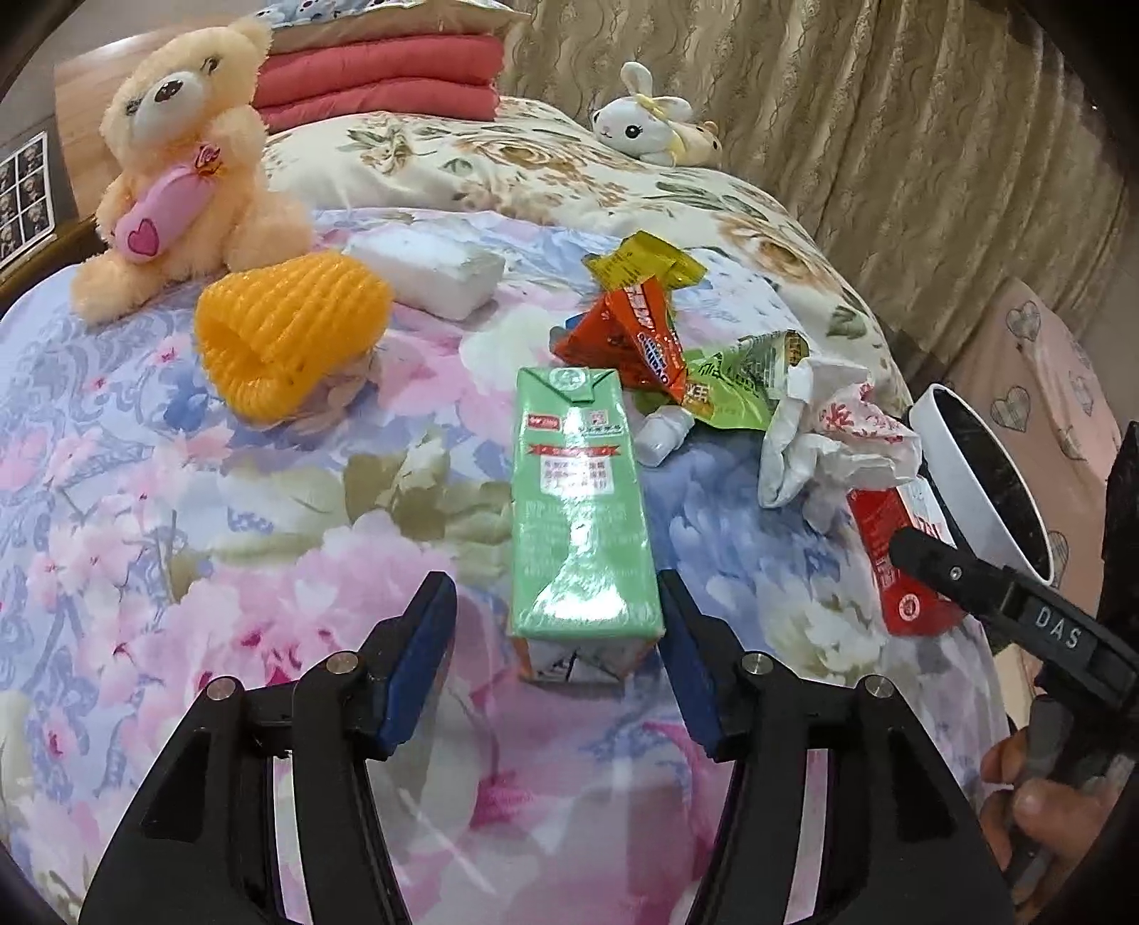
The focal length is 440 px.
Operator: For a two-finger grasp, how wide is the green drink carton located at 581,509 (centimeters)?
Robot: My estimate is 3.2cm.
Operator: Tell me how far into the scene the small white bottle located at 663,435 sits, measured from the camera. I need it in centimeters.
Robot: About 17.4cm from the camera.
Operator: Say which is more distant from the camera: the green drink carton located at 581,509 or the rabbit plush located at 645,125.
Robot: That would be the rabbit plush.
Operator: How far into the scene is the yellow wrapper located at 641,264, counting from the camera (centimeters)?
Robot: Around 23.0cm.
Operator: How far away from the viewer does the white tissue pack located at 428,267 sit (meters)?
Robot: I'd estimate 0.203m.
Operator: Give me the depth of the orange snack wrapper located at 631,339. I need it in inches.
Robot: 7.1in, roughly.
